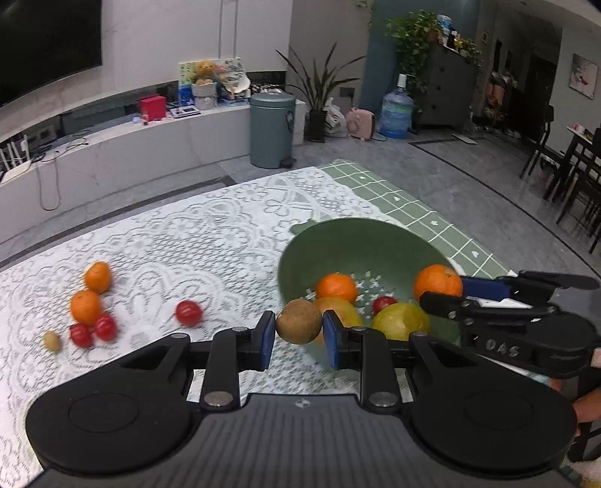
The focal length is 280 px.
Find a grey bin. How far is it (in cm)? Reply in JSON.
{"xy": [272, 110], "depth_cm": 131.4}
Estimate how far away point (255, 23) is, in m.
1.33
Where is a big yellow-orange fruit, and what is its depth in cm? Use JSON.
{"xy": [97, 278], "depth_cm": 29.5}
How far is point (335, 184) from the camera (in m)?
0.58
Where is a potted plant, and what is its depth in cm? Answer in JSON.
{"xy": [316, 87], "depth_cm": 170.7}
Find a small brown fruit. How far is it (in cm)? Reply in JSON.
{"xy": [299, 319], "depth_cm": 14.1}
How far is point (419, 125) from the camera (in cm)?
237.1
